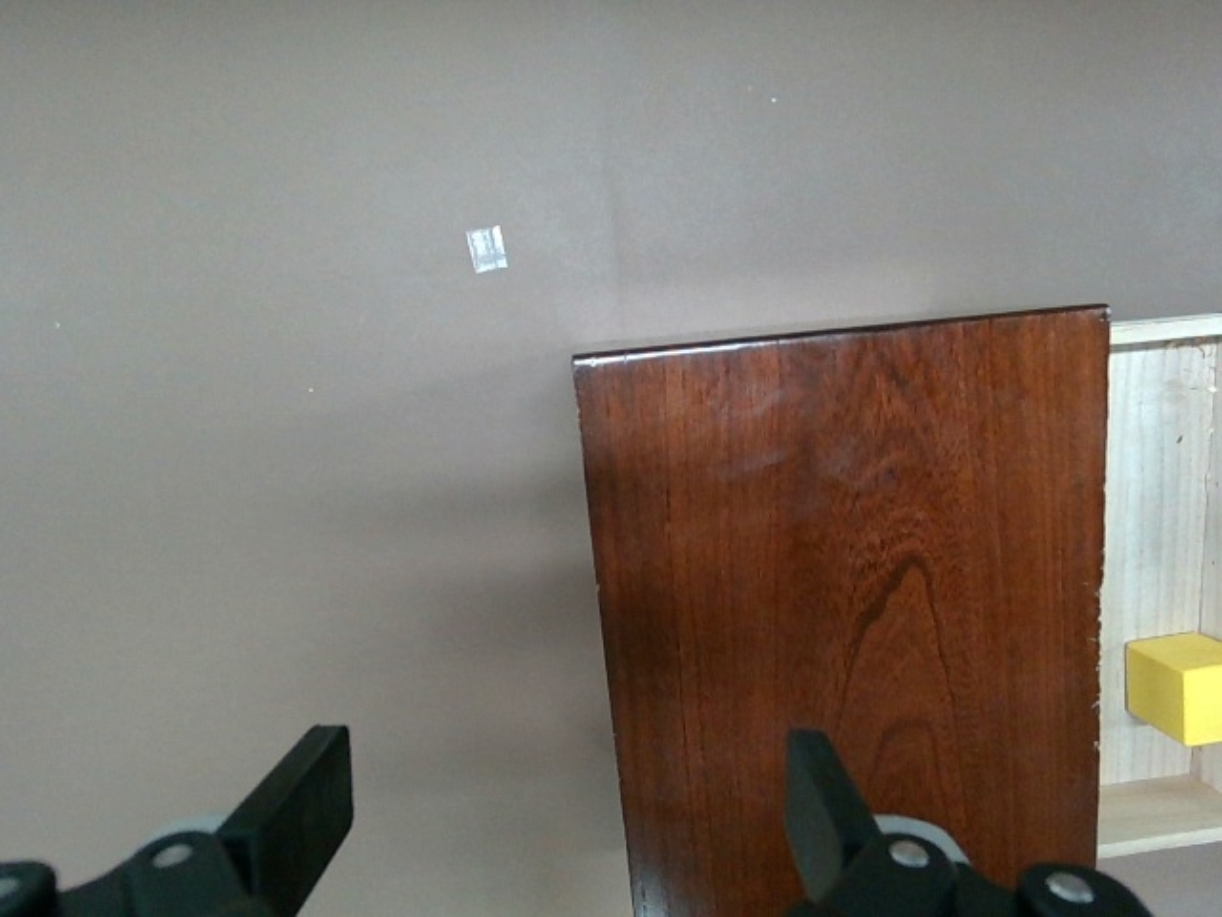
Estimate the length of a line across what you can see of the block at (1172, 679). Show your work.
Physical size ≈ 6.5 cm
Edge pixels: (1172, 635), (1172, 740)
Size in the image = 740 − 635 = 105 px
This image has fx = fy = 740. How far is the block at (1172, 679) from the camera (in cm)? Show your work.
Distance from the camera = focal length × physical size / size in the image = 740 × 6.5 / 105 = 45.8 cm
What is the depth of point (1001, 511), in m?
0.36
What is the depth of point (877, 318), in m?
0.55
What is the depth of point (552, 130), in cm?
52.0
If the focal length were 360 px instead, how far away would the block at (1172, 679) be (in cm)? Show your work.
Distance from the camera = focal length × physical size / size in the image = 360 × 6.5 / 105 = 22.3 cm
